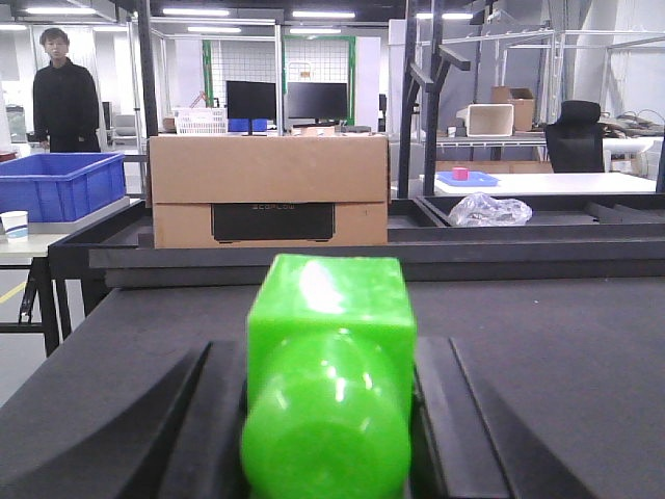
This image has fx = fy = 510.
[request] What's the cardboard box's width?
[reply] Roughly 21.3cm
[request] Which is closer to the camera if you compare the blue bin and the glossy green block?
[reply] The glossy green block
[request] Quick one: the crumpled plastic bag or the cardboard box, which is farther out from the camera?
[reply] The crumpled plastic bag
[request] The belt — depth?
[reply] Roughly 73.5cm
